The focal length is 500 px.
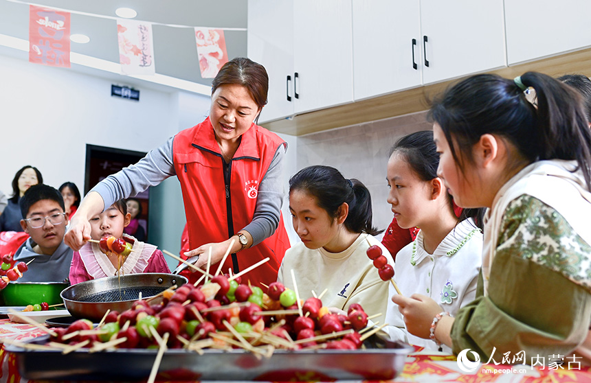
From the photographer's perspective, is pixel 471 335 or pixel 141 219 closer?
pixel 471 335

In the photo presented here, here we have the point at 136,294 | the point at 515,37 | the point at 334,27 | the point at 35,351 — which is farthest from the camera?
the point at 334,27

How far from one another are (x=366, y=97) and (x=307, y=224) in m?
1.18

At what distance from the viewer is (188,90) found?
6.57 metres

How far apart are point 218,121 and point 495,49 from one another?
1.34m

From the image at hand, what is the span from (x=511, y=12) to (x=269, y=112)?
161 cm

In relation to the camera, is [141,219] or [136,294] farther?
[141,219]

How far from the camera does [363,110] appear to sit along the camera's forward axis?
304 centimetres

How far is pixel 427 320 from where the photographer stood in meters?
0.98

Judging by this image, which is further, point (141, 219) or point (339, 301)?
point (141, 219)

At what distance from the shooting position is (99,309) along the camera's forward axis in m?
1.13

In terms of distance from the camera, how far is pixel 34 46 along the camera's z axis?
11.0 ft

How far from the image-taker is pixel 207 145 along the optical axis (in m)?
1.99

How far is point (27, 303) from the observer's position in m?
1.70

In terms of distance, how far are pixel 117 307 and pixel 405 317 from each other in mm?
638

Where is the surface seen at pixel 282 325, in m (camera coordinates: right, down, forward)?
(-0.02, 0.23, 0.85)

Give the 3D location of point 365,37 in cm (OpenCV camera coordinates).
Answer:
(40, -88, 283)

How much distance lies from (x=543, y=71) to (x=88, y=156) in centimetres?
519

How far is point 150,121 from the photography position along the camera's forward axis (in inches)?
258

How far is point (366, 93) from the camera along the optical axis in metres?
2.80

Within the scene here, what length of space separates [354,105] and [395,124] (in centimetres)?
35

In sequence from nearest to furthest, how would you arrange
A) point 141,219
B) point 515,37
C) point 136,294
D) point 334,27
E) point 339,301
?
point 136,294, point 339,301, point 515,37, point 334,27, point 141,219

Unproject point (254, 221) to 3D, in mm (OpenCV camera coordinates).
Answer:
(-155, 113, 1878)
